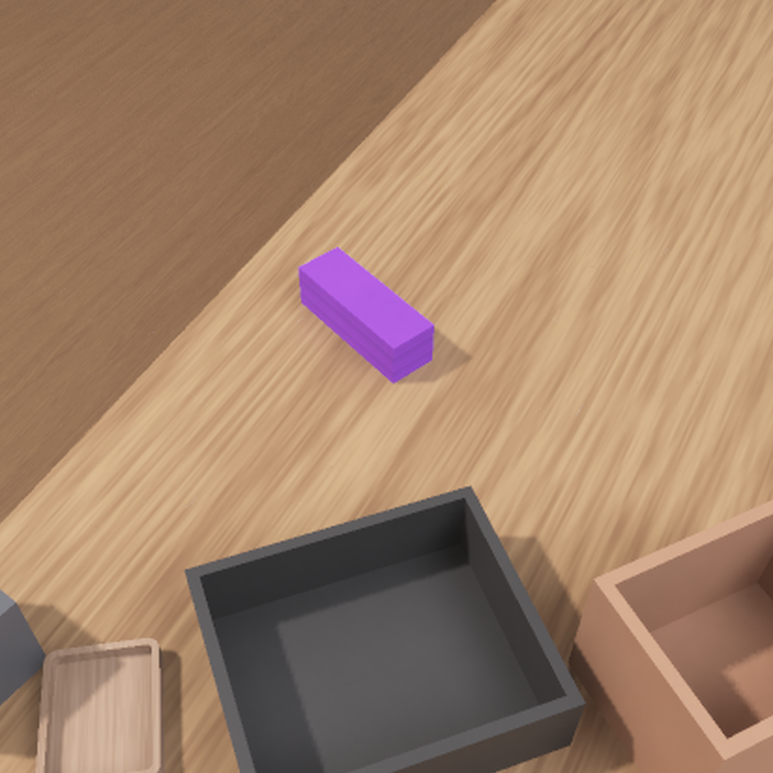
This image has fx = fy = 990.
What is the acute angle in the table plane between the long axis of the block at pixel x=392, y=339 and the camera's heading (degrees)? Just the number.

40

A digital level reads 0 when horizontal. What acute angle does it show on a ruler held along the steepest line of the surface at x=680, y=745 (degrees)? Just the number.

90

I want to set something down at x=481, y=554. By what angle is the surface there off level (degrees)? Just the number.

89

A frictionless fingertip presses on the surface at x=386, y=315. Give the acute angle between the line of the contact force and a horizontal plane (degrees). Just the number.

90

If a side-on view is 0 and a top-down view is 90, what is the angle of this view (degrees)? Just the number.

47

